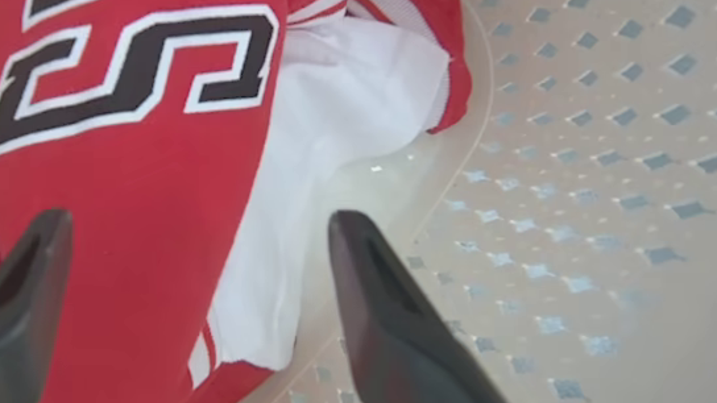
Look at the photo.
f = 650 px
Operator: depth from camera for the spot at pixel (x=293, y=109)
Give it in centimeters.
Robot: 20.3 centimeters
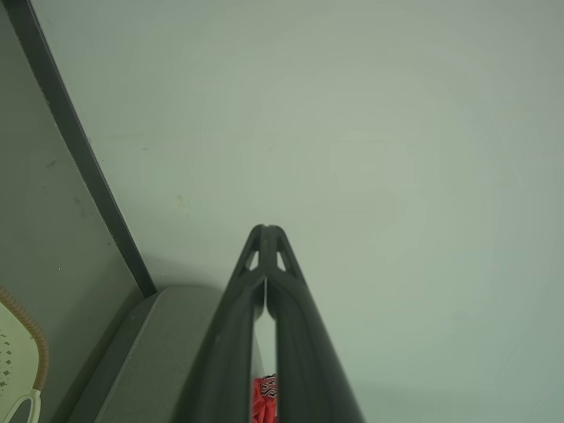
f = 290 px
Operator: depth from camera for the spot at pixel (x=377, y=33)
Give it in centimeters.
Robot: 45.9 centimeters
